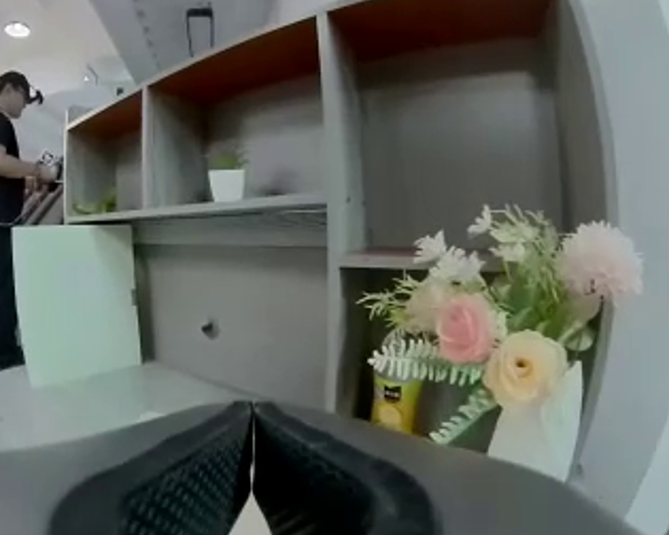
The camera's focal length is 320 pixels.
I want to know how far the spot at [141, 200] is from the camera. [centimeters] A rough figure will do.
62 cm
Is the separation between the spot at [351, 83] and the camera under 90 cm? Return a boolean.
true
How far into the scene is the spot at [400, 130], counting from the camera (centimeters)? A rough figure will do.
41 cm
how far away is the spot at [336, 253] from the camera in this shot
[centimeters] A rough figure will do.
33 cm
